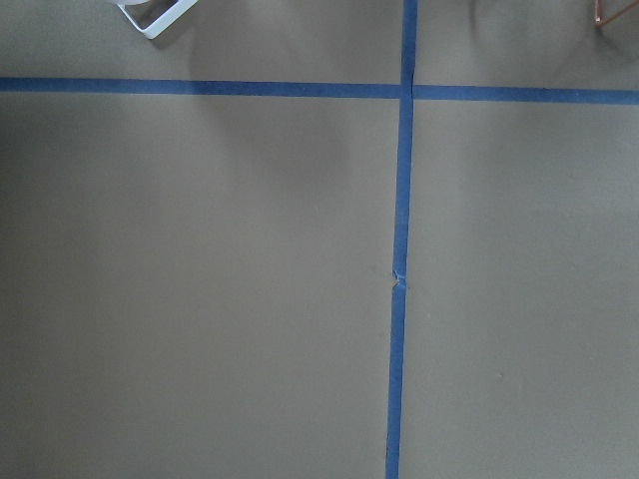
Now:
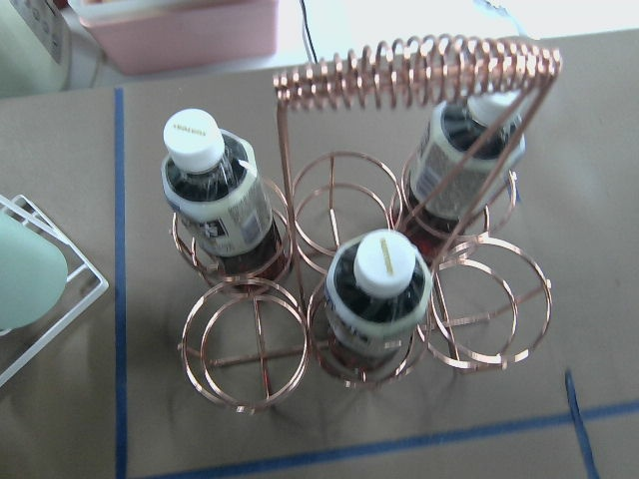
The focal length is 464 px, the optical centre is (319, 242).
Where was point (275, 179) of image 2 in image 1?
out of view
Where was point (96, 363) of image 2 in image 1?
out of view
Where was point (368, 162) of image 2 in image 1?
out of view
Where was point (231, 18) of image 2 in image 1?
out of view
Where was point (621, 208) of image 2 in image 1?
out of view
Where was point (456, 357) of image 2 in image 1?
out of view
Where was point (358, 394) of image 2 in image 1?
out of view
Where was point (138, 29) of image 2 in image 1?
out of view
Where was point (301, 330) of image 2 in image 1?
out of view
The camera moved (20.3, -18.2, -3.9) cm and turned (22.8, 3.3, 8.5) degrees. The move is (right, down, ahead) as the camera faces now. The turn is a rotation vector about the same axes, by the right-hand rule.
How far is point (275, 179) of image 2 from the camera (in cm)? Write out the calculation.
Same point in image 1: out of view, so can't triangulate
Estimated depth ≈ 48.1 cm
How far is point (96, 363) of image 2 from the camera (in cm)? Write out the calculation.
Same point in image 1: out of view, so can't triangulate
Estimated depth ≈ 42.0 cm
